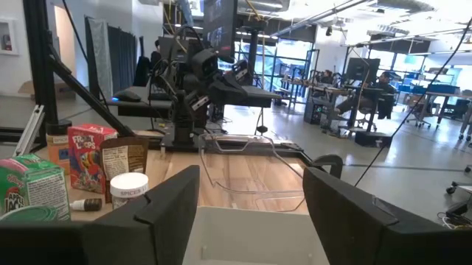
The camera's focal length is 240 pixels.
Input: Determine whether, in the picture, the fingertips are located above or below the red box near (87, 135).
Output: The fingertips appear below the red box near (87, 135) in the picture.
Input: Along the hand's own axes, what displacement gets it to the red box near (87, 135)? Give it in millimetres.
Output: Measured from the fingertips in the gripper's own frame, the red box near (87, 135) lies 275 millimetres left, 97 millimetres down and 303 millimetres forward.
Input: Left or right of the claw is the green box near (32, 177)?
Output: Left, that's it.
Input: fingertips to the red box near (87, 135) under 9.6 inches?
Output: No
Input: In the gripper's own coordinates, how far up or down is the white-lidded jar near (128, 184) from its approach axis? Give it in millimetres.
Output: Go 104 millimetres down.
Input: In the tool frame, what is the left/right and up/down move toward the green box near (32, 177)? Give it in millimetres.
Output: The gripper should go 232 millimetres left and 80 millimetres down.
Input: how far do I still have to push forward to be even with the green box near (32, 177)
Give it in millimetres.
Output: The green box near (32, 177): 130 millimetres.
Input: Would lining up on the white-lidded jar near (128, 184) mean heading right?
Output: No
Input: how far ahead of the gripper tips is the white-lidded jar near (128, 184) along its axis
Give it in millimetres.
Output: Around 154 millimetres forward.
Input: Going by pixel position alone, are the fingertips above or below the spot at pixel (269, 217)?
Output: The fingertips appear above the spot at pixel (269, 217) in the picture.
